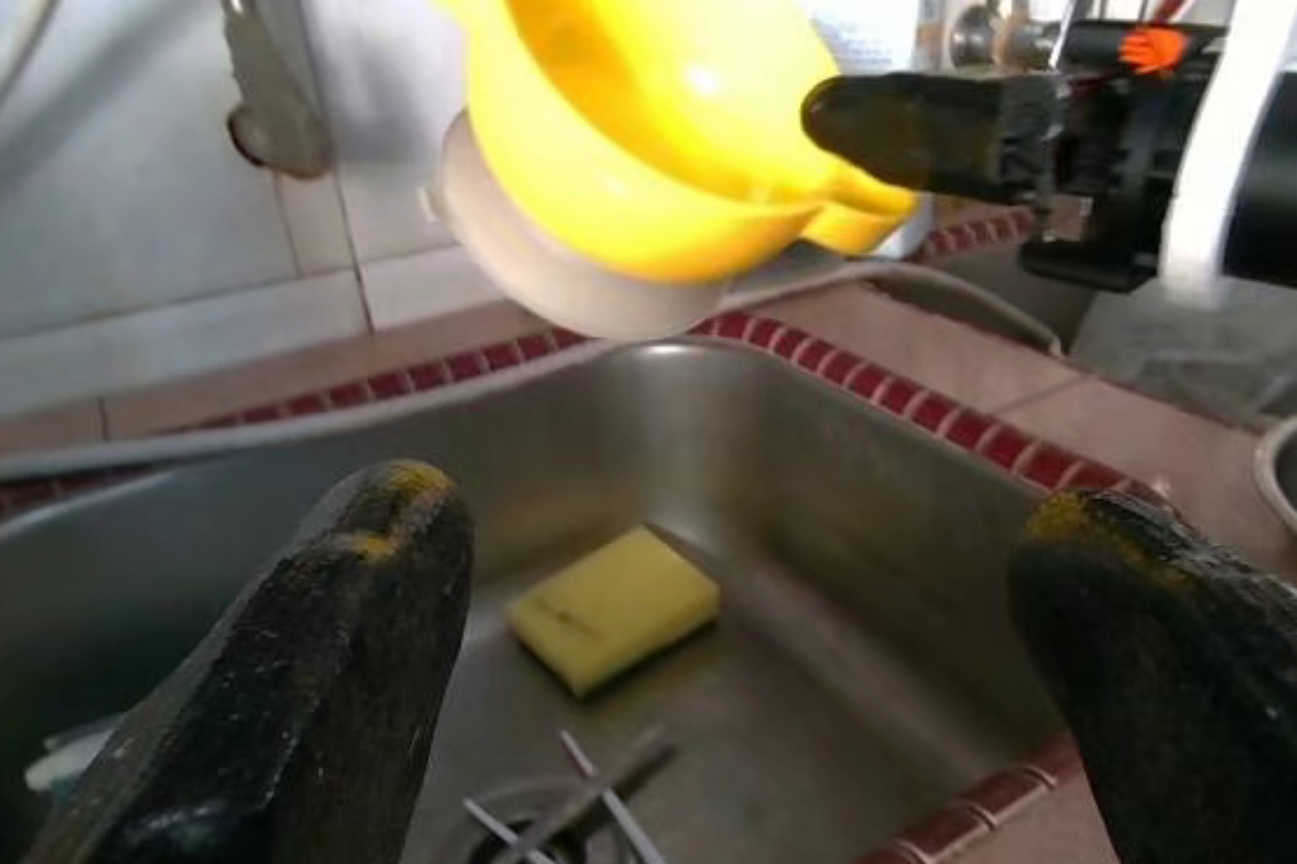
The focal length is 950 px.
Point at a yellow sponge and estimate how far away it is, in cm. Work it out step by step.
Location: (633, 595)
Edges: (537, 654), (688, 565)
Apparent size = sqrt((688 - 537)^2 + (654 - 565)^2) = 175 px
Real size ≈ 9.4 cm
Distance = focal length * real size / apparent size = 950 * 9.4 / 175 = 51.0 cm
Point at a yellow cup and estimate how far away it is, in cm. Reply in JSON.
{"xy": [644, 69], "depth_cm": 29.8}
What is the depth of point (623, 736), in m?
0.458
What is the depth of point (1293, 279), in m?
0.209
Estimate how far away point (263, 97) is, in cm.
38.2
